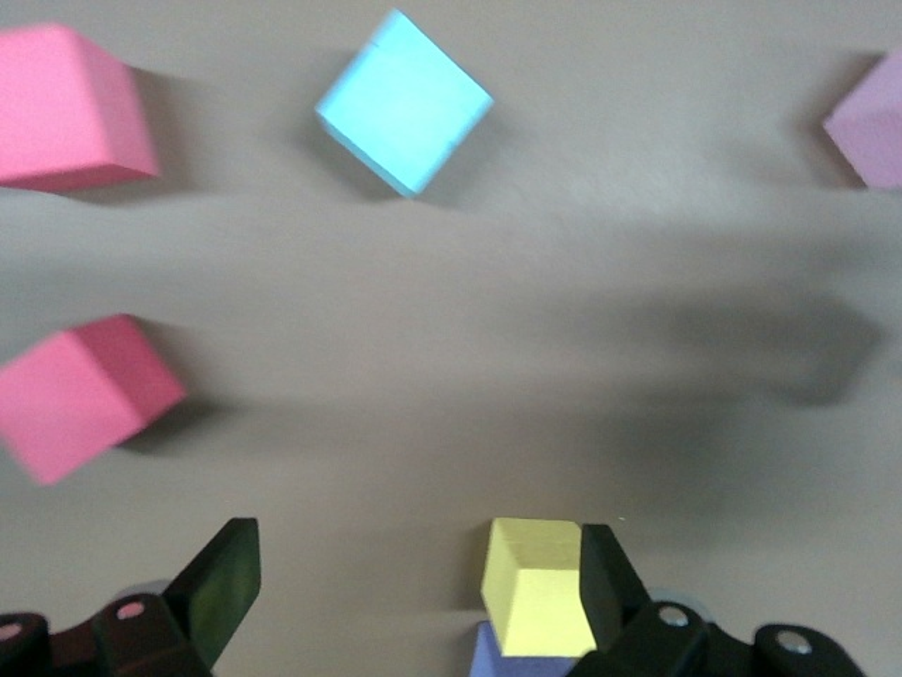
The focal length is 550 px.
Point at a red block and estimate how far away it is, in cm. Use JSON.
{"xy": [92, 384], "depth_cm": 26.8}
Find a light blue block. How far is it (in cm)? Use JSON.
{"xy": [402, 106], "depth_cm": 26.5}
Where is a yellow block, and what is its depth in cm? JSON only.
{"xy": [530, 581], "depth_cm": 32.5}
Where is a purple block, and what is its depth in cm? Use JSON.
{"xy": [863, 126], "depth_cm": 33.9}
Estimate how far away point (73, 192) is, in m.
0.303
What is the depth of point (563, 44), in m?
0.327
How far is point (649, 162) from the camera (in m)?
0.349
